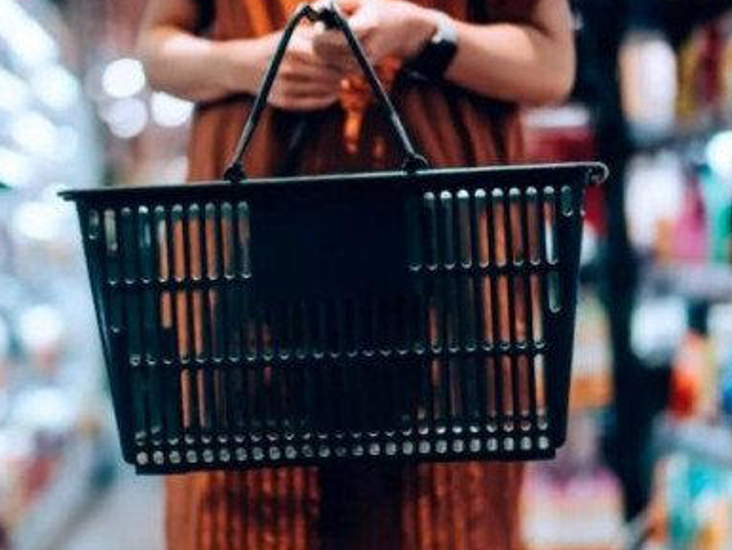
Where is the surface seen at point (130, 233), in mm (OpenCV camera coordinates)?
(-190, -34, 1314)

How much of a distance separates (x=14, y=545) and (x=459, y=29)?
4012 mm

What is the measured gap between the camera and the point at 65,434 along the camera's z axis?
751 centimetres

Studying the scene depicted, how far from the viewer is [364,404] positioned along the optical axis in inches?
52.1

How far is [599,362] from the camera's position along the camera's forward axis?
5313 millimetres

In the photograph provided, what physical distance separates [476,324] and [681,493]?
9.94ft

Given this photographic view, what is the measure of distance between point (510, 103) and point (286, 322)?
0.49 meters

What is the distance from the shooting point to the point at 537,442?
1.33m

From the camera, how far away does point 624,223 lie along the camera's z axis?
451cm

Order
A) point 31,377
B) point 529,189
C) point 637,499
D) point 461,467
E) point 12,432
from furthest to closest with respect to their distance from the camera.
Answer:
1. point 31,377
2. point 12,432
3. point 637,499
4. point 461,467
5. point 529,189

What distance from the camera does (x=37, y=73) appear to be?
823 cm

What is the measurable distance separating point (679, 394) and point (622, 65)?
41.8 inches

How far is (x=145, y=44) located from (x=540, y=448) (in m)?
0.68

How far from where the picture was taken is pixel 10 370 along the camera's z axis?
658 cm

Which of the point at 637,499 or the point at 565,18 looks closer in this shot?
the point at 565,18

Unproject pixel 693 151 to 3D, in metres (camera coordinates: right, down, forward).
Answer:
(0.84, -0.32, 4.22)

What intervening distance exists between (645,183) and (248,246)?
3.69 meters

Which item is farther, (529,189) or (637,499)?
(637,499)

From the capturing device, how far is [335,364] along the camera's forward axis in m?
1.32

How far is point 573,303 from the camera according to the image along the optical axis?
1322mm

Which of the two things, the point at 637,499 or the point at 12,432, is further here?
the point at 12,432

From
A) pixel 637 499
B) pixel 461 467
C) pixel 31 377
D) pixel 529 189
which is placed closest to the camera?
pixel 529 189

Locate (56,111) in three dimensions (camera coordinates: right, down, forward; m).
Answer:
(-1.67, -0.88, 8.80)
